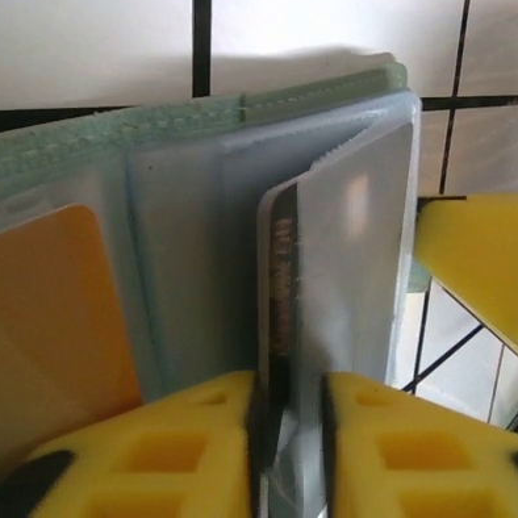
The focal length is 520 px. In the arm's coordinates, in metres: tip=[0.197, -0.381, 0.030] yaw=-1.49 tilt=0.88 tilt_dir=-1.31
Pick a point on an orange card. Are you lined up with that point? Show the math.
Orange card: at (0, 353)
Going straight down, the gripper lands at: (293, 394)
Offset right in the image ~ -0.042 m
Offset up in the image ~ 0.025 m
Image right, in the arm's axes = (cos(yaw), sin(yaw)) = (cos(-1.49), sin(-1.49)) = (0.081, -0.997)
Image up, in the arm's axes = (-sin(yaw), cos(yaw)) = (0.997, 0.081)
Move = offset right * image right + offset up * image up = -0.042 * (0.081, -0.997) + 0.025 * (0.997, 0.081) = (0.022, 0.044) m
Goal = tip + move = (0.197, -0.381) + (0.022, 0.044) = (0.219, -0.337) m
Length of the move = sqrt(0.022**2 + 0.044**2) = 0.049 m
Lined up (within 0.02 m)? 0.049 >= 0.02, so no
